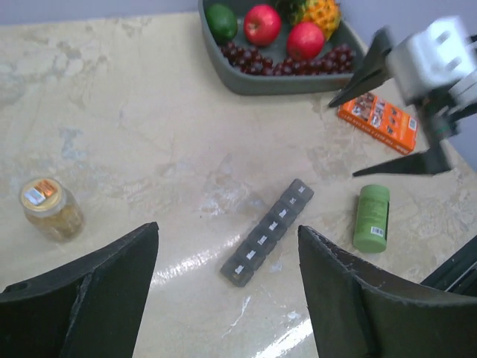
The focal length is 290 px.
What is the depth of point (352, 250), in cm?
47.7
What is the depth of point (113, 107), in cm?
47.5
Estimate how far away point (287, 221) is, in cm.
44.2
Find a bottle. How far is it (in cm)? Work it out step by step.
Pixel: (52, 209)
Endpoints: (35, 225), (68, 192)
Size in the image = √((68 − 35)² + (225 − 192)²) = 47 px
Actual size ≈ 4.7 cm
Depth = focal length × actual size / size in the image = 290 × 4.7 / 47 = 29.0 cm
